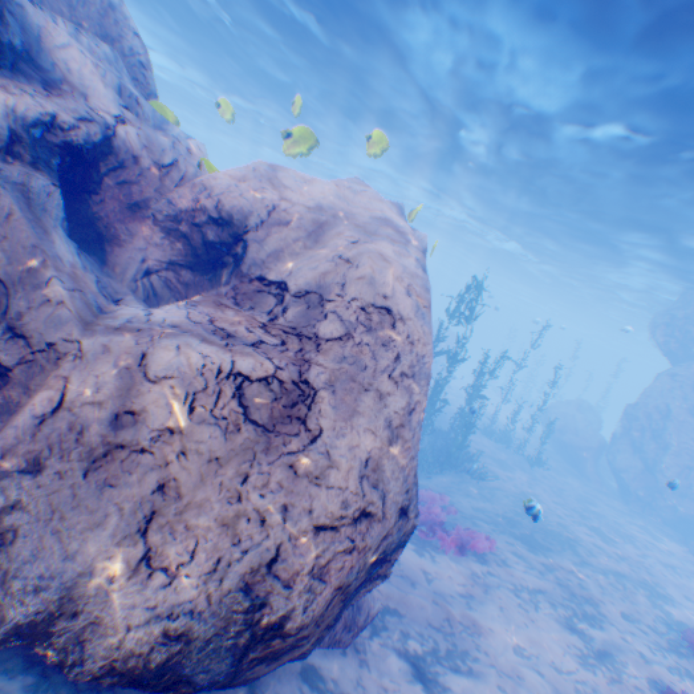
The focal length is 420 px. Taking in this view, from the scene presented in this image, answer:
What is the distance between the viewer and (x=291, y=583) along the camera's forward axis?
3.79 metres

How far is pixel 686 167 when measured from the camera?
13.5 metres

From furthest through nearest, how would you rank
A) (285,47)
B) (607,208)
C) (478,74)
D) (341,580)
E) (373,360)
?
(607,208) > (285,47) > (478,74) > (373,360) > (341,580)

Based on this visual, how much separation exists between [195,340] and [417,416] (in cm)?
258

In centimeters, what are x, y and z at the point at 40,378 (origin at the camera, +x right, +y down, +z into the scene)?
(-307, 33, 431)

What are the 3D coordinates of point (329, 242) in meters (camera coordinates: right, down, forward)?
(-0.23, -1.41, 5.81)

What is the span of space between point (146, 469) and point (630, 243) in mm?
25669

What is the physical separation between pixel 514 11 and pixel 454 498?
15.1 meters

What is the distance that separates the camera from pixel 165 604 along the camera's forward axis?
3452mm

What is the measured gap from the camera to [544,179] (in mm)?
19250

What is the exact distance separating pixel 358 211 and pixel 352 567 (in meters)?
4.95

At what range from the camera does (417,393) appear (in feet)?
16.3

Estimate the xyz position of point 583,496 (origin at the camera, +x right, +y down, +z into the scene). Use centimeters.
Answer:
(1196, 760, 2102)

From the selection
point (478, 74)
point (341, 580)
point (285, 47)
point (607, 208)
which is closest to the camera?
point (341, 580)

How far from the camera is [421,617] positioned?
7.91m

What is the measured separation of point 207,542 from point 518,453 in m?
23.5

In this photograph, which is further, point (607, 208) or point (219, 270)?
point (607, 208)

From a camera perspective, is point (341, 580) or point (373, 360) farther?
point (373, 360)

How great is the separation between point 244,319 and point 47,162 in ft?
8.97

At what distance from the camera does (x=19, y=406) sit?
4329 mm

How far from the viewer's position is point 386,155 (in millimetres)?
26335

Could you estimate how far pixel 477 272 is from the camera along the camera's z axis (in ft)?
200

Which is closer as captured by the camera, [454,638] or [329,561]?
[329,561]
